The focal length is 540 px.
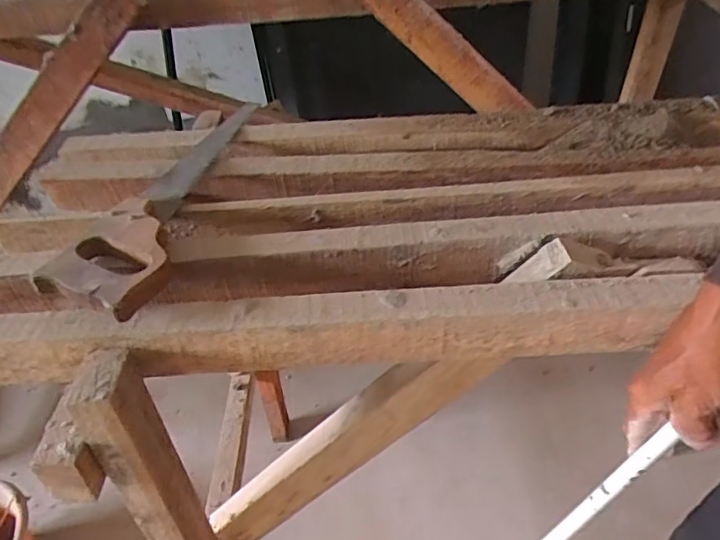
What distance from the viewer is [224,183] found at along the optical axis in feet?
2.096

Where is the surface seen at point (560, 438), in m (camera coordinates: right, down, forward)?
(0.450, 0.378, 1.223)

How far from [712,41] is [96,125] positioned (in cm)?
154.9

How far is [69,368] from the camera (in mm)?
478

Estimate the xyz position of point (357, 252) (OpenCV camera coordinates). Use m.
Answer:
(-0.003, -0.016, 0.505)

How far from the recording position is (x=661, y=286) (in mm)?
454

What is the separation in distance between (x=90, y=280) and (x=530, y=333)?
1.230 feet

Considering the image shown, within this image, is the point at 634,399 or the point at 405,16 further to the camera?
the point at 405,16

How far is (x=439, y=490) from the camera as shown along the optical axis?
1.172m

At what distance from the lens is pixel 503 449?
121.5cm

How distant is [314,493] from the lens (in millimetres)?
639

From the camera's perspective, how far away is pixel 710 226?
49.3 cm

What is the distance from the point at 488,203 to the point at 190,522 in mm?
463

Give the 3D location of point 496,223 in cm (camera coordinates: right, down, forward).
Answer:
(12.9, -4.4, 51.5)

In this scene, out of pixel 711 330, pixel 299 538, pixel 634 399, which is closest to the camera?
pixel 711 330

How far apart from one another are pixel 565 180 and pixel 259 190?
13.54 inches

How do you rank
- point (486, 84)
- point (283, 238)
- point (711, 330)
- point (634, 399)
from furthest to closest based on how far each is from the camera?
1. point (486, 84)
2. point (283, 238)
3. point (634, 399)
4. point (711, 330)

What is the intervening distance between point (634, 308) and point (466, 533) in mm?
848

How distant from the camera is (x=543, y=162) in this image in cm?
62.0

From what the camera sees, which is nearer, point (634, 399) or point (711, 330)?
point (711, 330)

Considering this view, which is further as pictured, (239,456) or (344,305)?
(239,456)

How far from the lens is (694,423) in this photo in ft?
1.311

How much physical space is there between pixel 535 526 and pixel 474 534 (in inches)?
5.09
